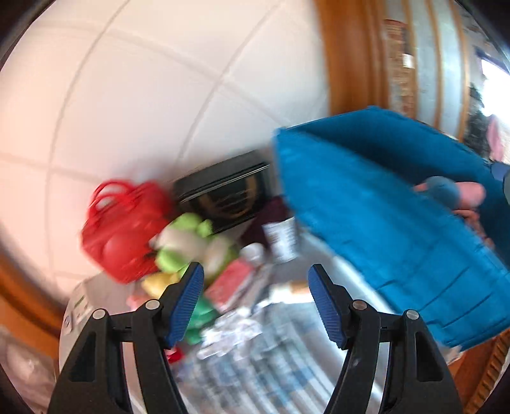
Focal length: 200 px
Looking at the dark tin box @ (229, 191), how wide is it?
23.2 cm.

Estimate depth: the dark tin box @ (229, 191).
48.3 cm.

